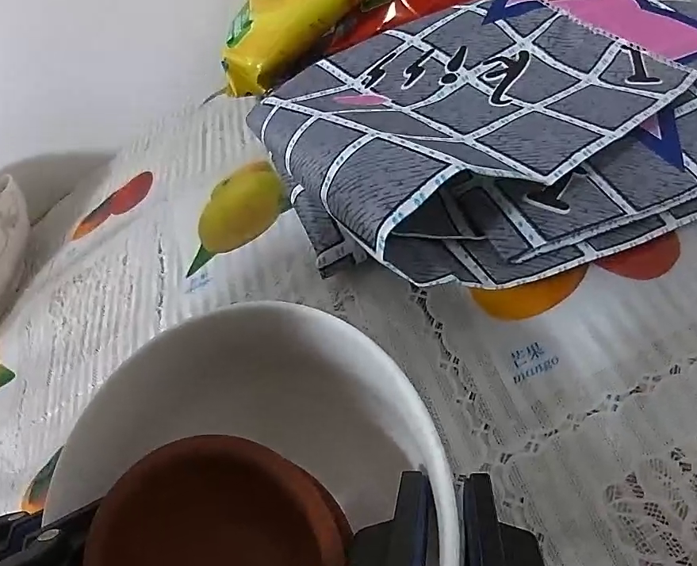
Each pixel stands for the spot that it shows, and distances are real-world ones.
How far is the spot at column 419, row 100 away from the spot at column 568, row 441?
Approx. 0.162 m
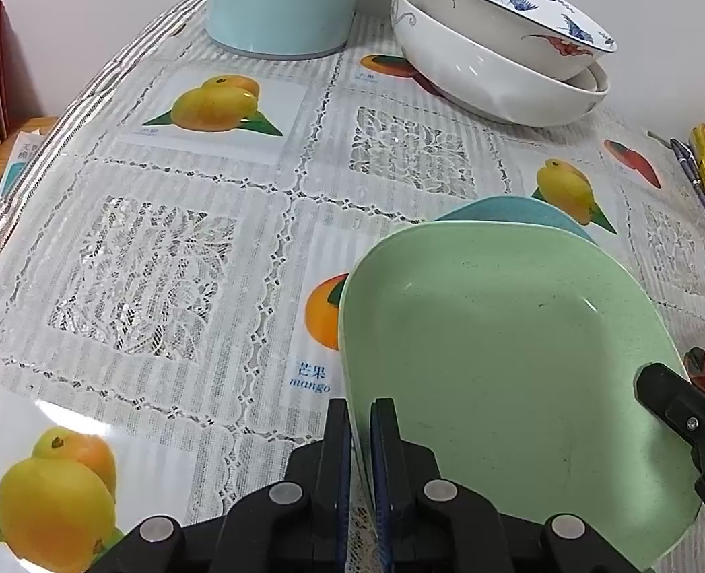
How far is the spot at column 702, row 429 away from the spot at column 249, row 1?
Approx. 0.363 m
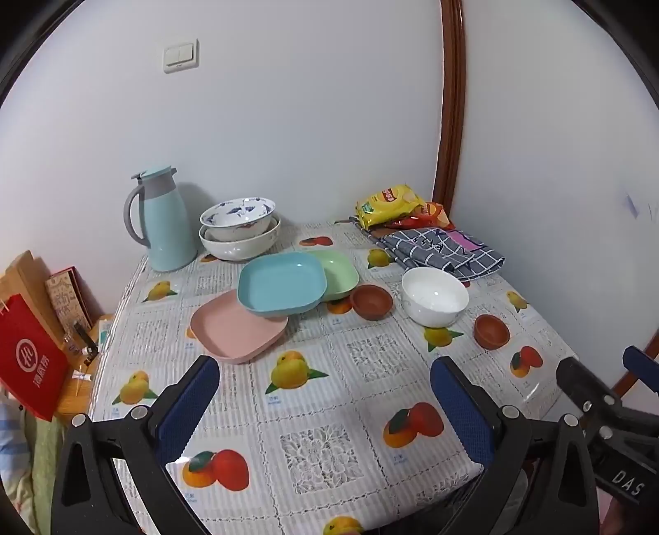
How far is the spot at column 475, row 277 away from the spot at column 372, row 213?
Approx. 0.305 m
